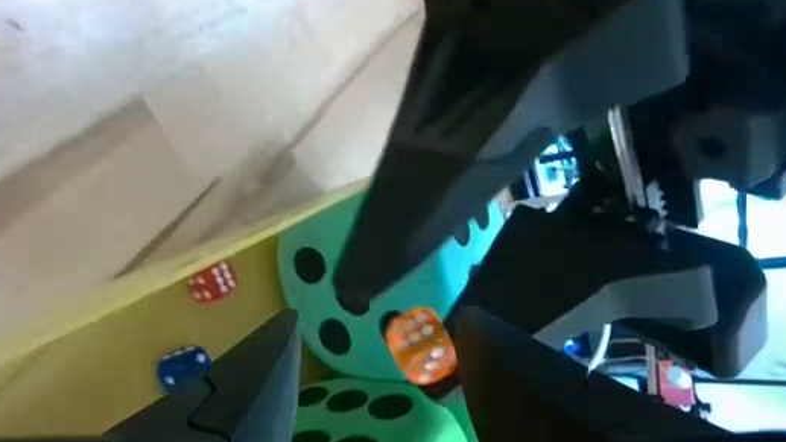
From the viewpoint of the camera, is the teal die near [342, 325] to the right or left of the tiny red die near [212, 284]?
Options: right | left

right

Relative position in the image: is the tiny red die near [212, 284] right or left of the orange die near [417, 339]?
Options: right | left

left

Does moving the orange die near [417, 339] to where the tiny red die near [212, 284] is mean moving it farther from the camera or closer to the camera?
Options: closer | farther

farther

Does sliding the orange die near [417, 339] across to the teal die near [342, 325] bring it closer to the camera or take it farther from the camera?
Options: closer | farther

farther

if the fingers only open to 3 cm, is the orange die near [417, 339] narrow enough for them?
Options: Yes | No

Yes

